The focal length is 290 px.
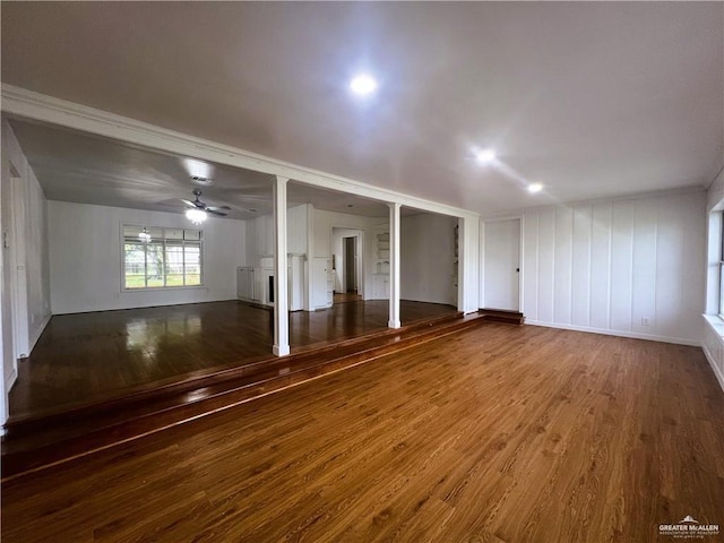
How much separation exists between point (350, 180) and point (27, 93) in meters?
3.04

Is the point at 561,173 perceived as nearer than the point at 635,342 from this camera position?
Yes

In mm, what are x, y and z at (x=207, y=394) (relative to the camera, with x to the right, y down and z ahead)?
(-1415, 1125, 2699)

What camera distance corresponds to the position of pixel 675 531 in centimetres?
146

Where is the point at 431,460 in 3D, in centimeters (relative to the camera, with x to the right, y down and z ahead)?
(46, 126, 196)

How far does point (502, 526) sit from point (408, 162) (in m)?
3.26

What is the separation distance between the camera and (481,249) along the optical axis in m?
7.08

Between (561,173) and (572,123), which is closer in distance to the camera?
(572,123)

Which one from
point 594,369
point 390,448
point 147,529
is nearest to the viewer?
point 147,529

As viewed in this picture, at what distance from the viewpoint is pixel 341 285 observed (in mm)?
10750

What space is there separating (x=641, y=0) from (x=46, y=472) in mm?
4122

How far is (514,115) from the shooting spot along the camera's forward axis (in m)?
2.35

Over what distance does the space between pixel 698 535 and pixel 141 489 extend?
2.92 meters

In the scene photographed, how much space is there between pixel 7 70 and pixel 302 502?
122 inches

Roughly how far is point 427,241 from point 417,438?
255 inches

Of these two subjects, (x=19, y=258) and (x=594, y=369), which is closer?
(x=19, y=258)

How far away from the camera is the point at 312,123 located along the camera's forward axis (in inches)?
97.8

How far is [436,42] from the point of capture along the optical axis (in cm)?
156

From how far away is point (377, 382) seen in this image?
3.27 metres

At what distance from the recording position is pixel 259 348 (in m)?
3.80

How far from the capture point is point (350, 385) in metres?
3.22

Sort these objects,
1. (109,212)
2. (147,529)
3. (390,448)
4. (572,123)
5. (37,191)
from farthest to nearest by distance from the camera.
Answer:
(109,212), (37,191), (572,123), (390,448), (147,529)

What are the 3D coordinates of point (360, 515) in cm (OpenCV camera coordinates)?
(-1, 126, 153)
